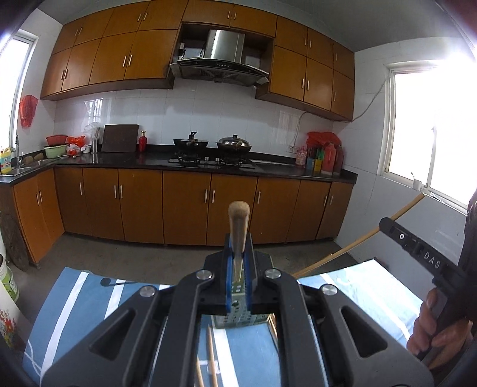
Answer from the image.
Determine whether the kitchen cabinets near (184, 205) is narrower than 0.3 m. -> no
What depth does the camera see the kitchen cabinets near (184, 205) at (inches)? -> Roughly 56.0 in from the viewpoint.
